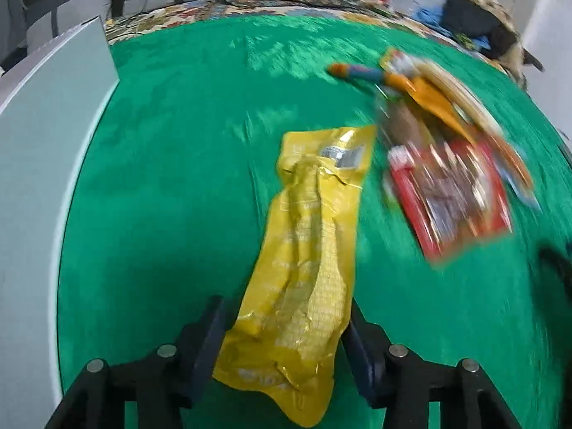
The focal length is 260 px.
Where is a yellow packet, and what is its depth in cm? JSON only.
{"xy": [279, 347], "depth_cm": 8.6}
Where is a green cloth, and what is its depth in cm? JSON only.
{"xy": [178, 182], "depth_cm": 14.5}
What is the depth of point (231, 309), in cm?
11.3
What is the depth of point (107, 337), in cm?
10.2
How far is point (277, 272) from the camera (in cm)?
10.3
